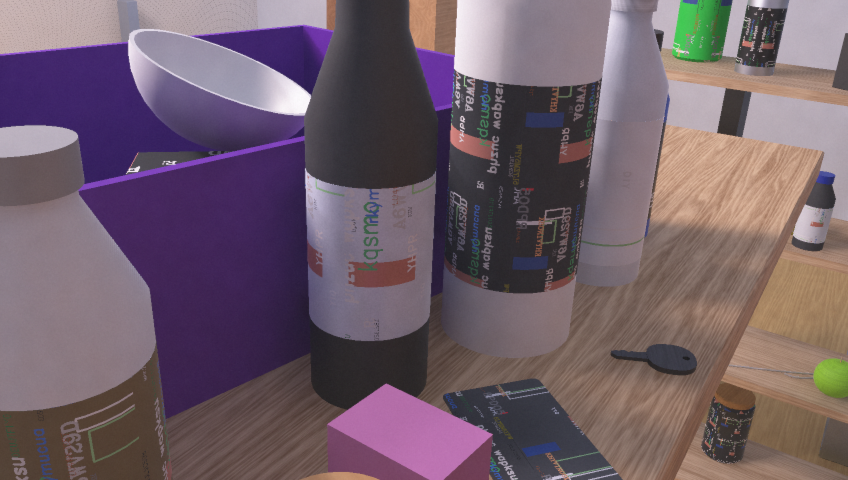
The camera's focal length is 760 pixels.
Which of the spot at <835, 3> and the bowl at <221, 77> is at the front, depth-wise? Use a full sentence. Looking at the spot at <835, 3> and the bowl at <221, 77>, the camera sits closer to the bowl at <221, 77>.
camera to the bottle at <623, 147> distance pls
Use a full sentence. Along the camera's viewing axis, the bottle at <623, 147> is 46.6 centimeters out.
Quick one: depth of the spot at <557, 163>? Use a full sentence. The distance from the camera to the spot at <557, 163> is 37.8 centimeters.
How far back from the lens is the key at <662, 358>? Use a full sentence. Looking through the camera, the key at <662, 358> is about 42.0 centimeters away.
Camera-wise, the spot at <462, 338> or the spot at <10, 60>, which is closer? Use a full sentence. When the spot at <462, 338> and the spot at <10, 60> are compared by distance to the camera, the closer is the spot at <462, 338>.
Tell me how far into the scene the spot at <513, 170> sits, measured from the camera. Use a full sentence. Relative to the camera, the spot at <513, 170> sits at a depth of 37.8 centimeters.
